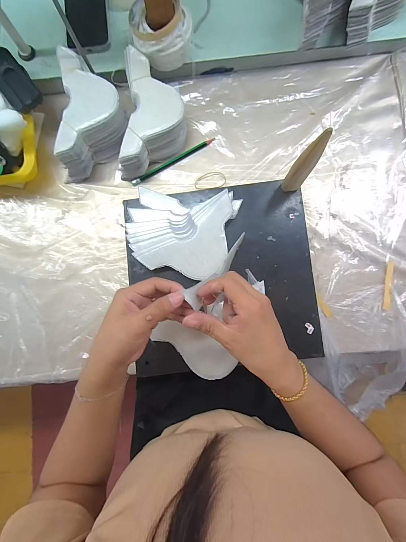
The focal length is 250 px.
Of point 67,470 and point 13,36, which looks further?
point 13,36

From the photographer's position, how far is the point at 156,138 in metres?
0.407

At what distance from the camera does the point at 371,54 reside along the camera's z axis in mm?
452

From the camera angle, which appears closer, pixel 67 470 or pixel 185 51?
pixel 67 470

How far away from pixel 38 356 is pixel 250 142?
1.748ft

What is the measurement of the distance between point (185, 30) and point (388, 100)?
0.369 metres

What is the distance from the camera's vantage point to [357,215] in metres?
0.439

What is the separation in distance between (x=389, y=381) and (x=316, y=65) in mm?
582

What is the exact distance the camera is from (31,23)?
1.551ft

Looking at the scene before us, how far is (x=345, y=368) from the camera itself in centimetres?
58.3

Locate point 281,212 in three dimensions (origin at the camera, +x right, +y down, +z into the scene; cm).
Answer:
(13.3, -9.9, 42.1)

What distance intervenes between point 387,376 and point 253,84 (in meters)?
0.579

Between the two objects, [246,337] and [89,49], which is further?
[89,49]

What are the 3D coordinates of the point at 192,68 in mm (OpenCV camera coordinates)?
(-19, -368, 453)

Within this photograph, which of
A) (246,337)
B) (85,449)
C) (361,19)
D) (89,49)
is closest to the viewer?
(246,337)

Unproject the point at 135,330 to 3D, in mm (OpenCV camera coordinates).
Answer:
(-69, 60, 252)

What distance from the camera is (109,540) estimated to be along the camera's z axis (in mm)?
192

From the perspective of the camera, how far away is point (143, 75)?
0.414 meters

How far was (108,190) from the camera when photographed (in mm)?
456

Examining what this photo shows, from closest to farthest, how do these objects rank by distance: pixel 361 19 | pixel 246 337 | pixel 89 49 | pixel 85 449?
pixel 246 337, pixel 85 449, pixel 361 19, pixel 89 49

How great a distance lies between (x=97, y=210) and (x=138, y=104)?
7.48 inches

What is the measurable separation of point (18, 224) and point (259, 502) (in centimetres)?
53.1

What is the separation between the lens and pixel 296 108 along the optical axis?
455 mm
